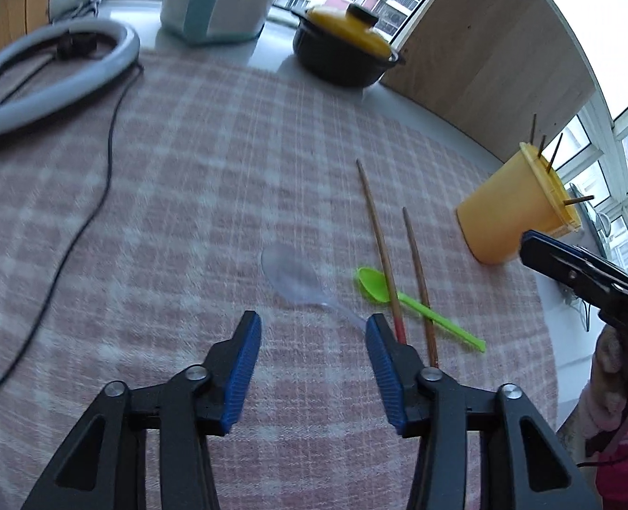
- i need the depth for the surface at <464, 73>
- 42.3 cm.
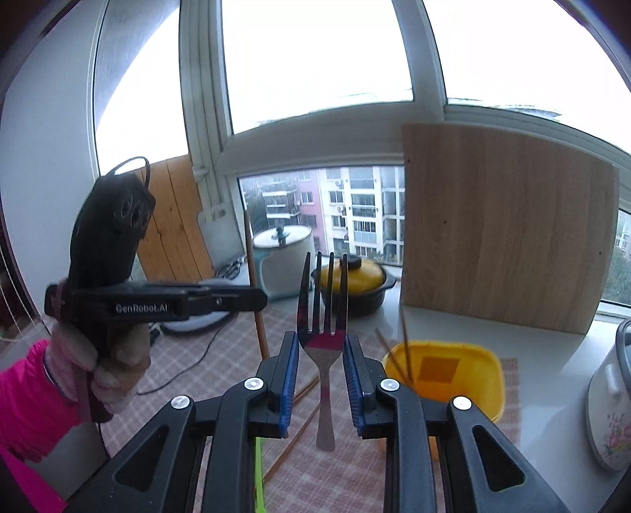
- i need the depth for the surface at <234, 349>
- 49.3 cm.
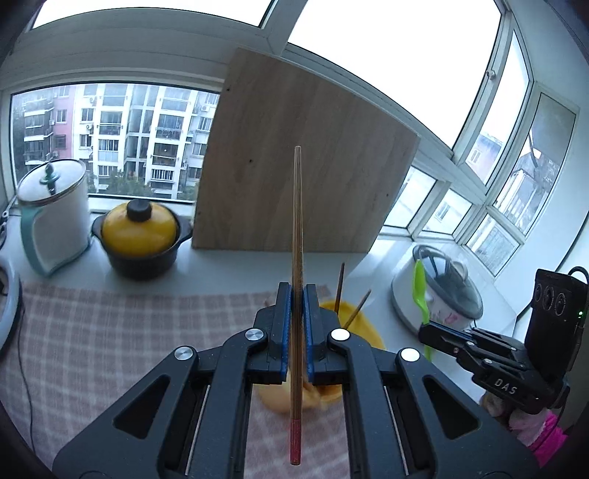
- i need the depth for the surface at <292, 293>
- 11.8 cm.
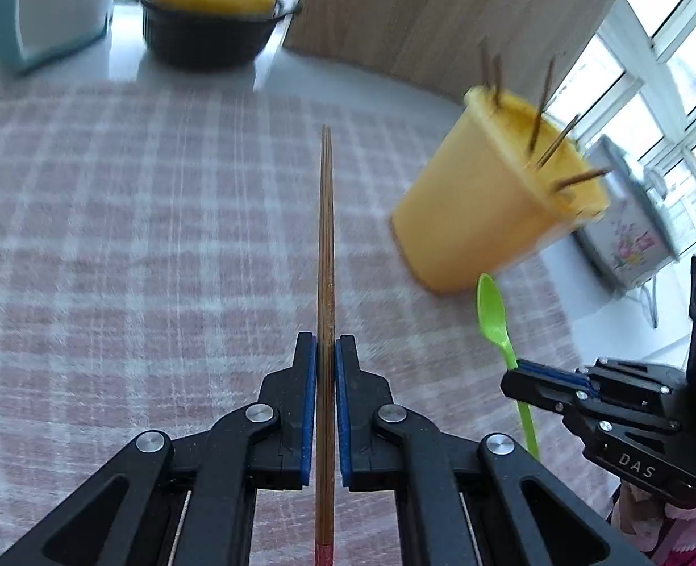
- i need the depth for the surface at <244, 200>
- 25.1 cm.
